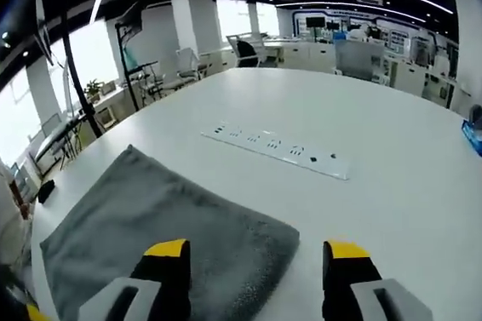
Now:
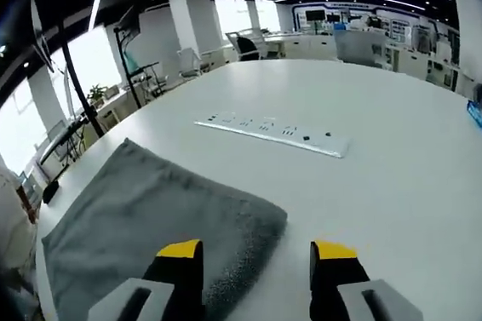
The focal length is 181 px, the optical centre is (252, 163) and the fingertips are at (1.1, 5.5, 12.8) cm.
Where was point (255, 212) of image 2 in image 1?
[273, 233]
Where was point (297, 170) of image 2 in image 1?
[306, 192]
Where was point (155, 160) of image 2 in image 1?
[162, 171]
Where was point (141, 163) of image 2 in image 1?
[147, 173]
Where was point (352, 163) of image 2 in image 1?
[355, 185]
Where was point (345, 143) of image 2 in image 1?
[349, 165]
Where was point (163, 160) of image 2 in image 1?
[172, 172]
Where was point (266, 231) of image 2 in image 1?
[283, 250]
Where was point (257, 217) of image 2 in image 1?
[274, 238]
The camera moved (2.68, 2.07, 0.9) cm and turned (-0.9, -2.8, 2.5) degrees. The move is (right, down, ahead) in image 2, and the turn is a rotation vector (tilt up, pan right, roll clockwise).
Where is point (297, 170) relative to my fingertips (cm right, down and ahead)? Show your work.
In image 1: (306, 192)
Lens distortion: small
With the camera's turn undone = (306, 192) rotated by (0.9, 2.8, -2.5) degrees = (317, 187)
Disparity in x = 317 − 297 = 20 px
Pixels from centre = 317 − 252 = 65 px
Depth = (focal length × move right − pixels from centre × move ahead) / disparity = (181 × 2.68 − 65 × 0.9) / 20 = (485.08 − 58.5) / 20 = 426.58 / 20 = 21.3 cm
Right of the camera ≈ 5.5 cm
Down from the camera ≈ 0.9 cm
From the fingertips = (right, down, depth) − fingertips = (5.5, 0.9, 21.3) − (1.1, 5.5, 12.8) = (4.4, -4.6, 8.5) cm
Would the fingertips close on that exact spot? no
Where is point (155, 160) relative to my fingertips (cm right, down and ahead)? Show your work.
In image 1: (162, 171)
Lens distortion: too large to triangulate
Estimated depth ≈ 27.0 cm
Right of the camera ≈ -16.1 cm
Down from the camera ≈ -0.5 cm
From the fingertips = (right, down, depth) − fingertips = (-16.1, -0.5, 27.0) − (1.1, 5.5, 12.8) = (-17.2, -6.0, 14.2) cm
Would the fingertips close on that exact spot? no
